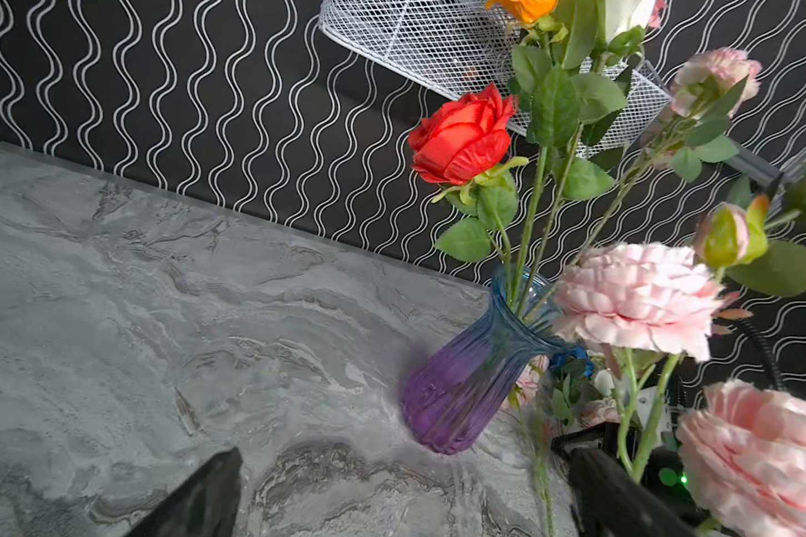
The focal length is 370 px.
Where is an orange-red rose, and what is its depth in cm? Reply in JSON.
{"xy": [461, 140], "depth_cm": 25.7}
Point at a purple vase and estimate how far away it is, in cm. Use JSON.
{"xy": [457, 388], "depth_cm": 41.8}
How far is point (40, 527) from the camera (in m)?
0.275
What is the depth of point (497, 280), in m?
0.360
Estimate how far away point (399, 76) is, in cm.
53.6
